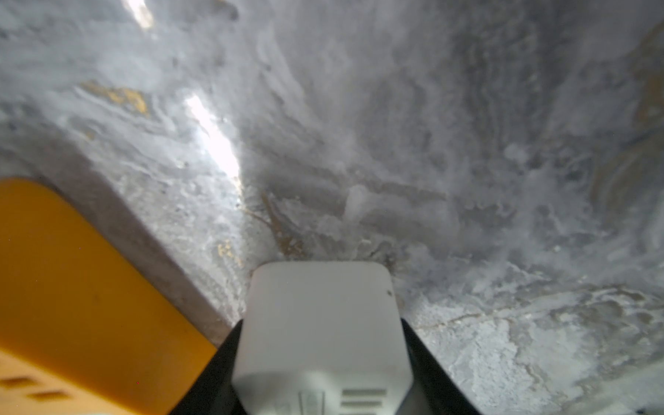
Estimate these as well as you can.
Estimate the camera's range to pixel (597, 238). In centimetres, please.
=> roughly 7 centimetres
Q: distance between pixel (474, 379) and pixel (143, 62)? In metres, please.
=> roughly 0.18 metres
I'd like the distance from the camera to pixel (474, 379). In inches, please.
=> roughly 5 inches
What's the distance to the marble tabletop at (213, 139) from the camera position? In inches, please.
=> roughly 2 inches
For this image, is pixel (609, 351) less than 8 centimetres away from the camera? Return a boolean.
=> false
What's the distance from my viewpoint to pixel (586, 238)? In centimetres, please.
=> roughly 8 centimetres
